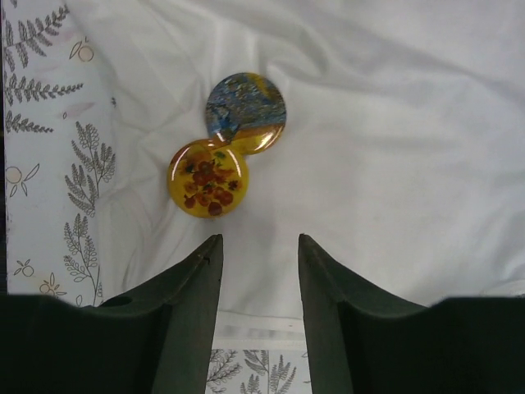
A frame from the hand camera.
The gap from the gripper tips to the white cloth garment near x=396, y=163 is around 4.3 in.
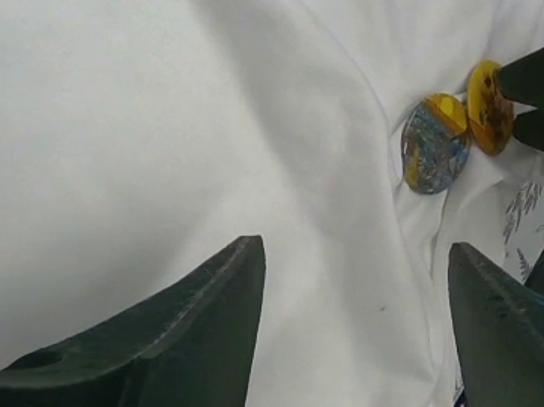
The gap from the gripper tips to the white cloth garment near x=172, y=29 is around 3.4 in.
